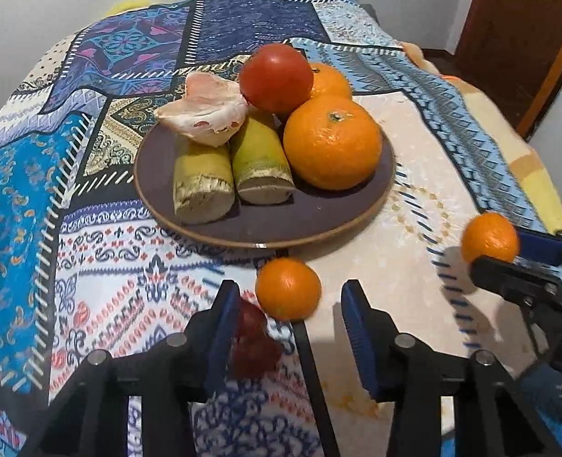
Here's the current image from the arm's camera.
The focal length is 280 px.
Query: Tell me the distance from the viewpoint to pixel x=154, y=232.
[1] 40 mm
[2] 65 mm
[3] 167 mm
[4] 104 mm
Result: [3] 167 mm
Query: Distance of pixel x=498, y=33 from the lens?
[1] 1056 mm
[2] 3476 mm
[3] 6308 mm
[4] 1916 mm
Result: [1] 1056 mm
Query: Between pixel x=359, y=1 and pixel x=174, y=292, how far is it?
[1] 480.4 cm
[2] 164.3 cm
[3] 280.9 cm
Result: [2] 164.3 cm
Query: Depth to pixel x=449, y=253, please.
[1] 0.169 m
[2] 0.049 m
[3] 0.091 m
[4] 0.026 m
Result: [1] 0.169 m
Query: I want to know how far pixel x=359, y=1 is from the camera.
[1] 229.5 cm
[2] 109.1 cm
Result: [2] 109.1 cm
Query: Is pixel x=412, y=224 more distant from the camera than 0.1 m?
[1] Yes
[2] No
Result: [1] Yes
